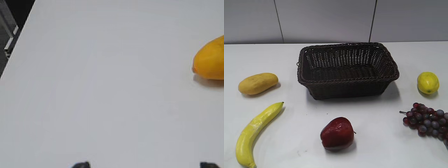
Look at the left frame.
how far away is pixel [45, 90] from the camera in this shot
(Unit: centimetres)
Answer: 47.7 cm.
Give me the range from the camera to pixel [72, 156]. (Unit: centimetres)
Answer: 39.2 cm.
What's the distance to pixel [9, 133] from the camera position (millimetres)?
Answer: 430 mm.
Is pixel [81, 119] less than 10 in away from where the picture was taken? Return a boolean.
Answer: False
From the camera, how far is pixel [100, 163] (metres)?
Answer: 0.379 m.
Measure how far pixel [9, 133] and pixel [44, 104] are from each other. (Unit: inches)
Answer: 2.4 in.
